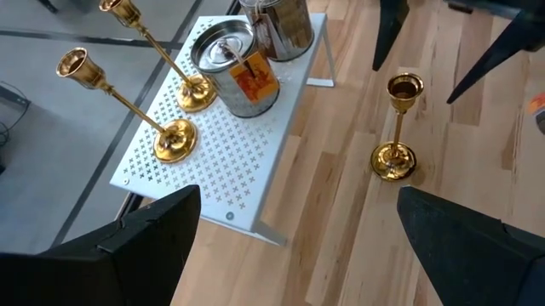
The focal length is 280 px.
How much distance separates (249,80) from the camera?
11.26 inches

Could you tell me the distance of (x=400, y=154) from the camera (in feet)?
1.376

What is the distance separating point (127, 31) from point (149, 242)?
304.7cm

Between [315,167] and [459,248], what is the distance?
392 mm

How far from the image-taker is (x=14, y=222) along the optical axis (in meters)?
1.893

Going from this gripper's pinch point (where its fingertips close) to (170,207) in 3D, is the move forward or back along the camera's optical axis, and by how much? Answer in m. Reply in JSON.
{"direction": "back", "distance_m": 0.025}

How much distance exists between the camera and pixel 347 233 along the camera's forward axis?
1.344 ft

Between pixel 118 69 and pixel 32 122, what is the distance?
886mm

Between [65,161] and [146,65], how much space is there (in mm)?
948

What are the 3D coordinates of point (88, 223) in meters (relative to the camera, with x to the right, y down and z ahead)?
(-1.147, 0.418, 1.683)

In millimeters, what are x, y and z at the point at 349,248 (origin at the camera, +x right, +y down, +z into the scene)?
(109, 136, 400)

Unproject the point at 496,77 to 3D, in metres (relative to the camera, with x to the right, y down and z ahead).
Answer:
(0.356, -0.125, 0.438)

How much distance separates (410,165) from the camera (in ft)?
1.357

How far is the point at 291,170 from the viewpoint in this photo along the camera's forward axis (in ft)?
1.571

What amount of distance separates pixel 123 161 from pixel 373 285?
1.272 ft

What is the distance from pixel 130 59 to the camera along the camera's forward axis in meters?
2.332

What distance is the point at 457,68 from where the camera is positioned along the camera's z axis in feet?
1.522

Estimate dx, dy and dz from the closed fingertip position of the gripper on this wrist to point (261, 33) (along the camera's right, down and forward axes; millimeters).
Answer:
(-25, -161, 209)

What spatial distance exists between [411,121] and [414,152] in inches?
2.25

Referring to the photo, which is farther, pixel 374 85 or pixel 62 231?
pixel 62 231

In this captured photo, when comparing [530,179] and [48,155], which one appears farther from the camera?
[48,155]

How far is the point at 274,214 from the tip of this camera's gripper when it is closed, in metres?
0.355

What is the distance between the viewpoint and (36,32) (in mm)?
3060

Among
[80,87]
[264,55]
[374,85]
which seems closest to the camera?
[264,55]

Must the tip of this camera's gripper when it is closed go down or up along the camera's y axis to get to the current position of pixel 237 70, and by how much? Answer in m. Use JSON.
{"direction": "up", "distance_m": 0.104}

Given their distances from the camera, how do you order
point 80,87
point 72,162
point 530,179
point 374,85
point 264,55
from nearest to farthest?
point 264,55 < point 530,179 < point 374,85 < point 72,162 < point 80,87
